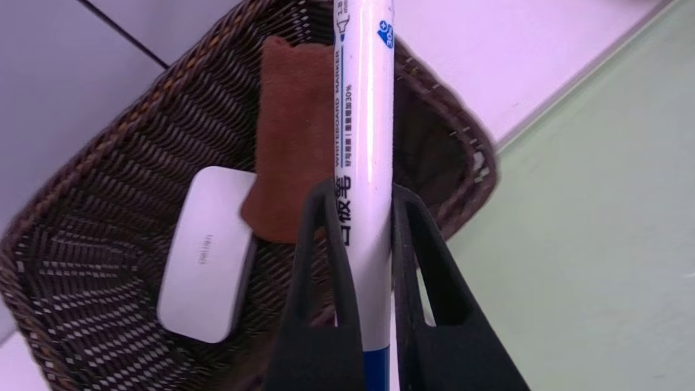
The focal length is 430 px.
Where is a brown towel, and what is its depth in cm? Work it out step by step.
Pixel: (295, 164)
Endpoints: (280, 242), (306, 44)
Span in pixels = √((306 − 280)² + (242 − 44)²) = 200 px
Real span ≈ 13.0 cm
Depth = focal length × real span ÷ span in pixels = 430 × 13.0 ÷ 200 = 27.9 cm
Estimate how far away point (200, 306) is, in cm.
31.3
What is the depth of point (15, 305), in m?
0.280
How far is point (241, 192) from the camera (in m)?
0.321
